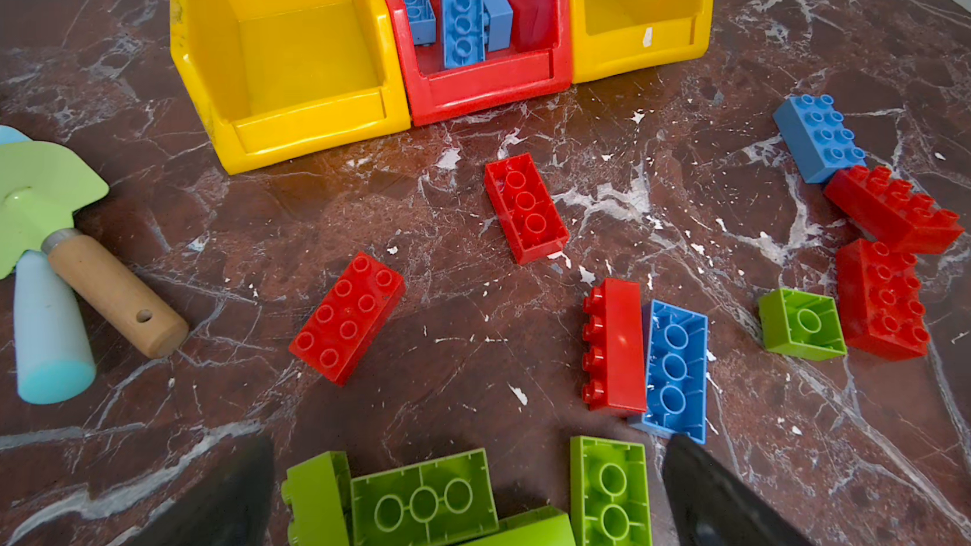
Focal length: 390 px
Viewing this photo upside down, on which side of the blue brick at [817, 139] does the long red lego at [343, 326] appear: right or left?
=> right
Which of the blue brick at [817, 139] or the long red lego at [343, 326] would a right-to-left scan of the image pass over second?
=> the long red lego
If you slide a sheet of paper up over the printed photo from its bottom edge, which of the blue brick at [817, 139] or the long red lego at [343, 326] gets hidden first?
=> the long red lego
